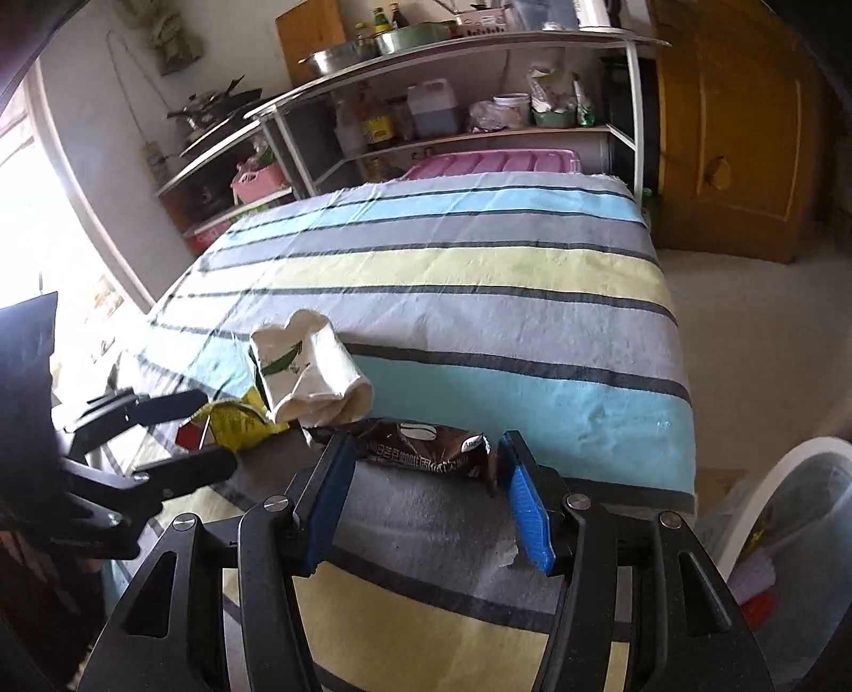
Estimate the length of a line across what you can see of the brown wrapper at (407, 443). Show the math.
Real size ≈ 1.9 cm
Edges: (402, 468), (413, 421)
Size in pixels = sqrt((413 - 402)^2 + (468 - 421)^2) = 48 px
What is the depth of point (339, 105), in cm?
89.0
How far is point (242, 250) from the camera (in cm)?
35.9
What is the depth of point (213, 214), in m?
1.067
